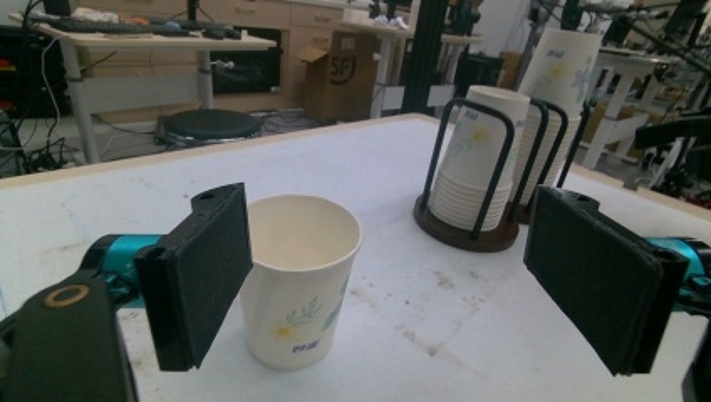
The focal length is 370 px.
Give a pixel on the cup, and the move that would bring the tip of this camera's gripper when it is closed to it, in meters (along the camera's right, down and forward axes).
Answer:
[302, 277], offset (-0.034, 0.028, 0.055)

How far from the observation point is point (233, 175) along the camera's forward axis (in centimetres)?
41.8

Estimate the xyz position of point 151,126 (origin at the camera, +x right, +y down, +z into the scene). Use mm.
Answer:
(-1211, -443, 2149)

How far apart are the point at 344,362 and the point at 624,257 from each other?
0.593 ft

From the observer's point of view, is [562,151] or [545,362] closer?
[545,362]

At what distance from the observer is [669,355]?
25.6 centimetres

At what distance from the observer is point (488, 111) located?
11.52 inches

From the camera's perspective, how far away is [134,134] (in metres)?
2.02

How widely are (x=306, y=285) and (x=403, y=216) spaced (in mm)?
223

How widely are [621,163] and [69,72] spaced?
3.46m

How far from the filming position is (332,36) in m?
2.44

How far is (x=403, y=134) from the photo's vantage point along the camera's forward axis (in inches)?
25.10

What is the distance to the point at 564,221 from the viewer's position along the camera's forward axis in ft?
0.29

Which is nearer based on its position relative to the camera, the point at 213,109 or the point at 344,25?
the point at 213,109

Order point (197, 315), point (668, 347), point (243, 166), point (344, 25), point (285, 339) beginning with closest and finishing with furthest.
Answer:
1. point (197, 315)
2. point (285, 339)
3. point (668, 347)
4. point (243, 166)
5. point (344, 25)

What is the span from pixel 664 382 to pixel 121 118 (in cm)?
249.2

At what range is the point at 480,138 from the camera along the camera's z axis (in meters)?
0.32

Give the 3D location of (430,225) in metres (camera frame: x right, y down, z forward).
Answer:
(0.072, 0.023, 0.352)
